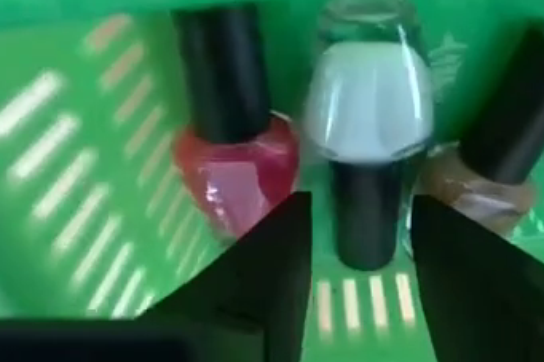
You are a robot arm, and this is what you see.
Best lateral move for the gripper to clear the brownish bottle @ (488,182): left.
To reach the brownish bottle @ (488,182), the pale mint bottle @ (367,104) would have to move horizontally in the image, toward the right.
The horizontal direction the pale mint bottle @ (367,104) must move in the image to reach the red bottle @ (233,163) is left.
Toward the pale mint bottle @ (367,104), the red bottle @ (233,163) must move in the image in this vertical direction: up.
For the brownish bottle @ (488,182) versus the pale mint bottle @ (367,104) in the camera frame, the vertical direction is down.
